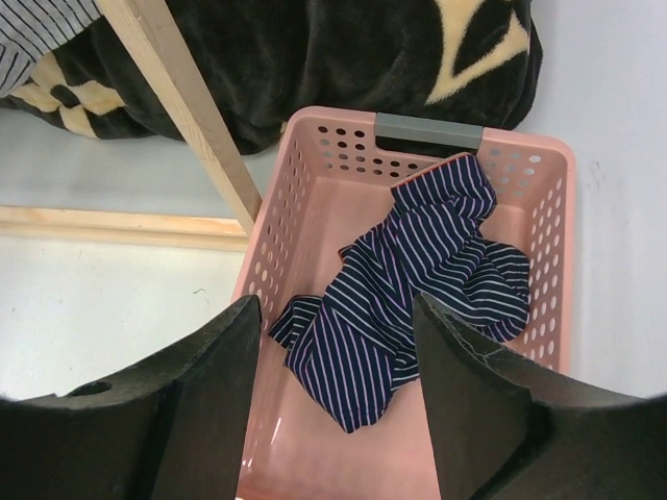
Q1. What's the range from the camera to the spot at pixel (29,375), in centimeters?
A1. 37.2 cm

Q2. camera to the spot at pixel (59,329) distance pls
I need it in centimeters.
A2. 38.5 cm

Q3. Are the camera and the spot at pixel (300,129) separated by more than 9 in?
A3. yep

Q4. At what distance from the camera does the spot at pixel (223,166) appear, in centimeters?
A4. 25.8 cm

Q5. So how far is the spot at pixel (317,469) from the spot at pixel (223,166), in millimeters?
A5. 223 mm

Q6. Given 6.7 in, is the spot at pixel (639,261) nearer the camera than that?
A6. nope

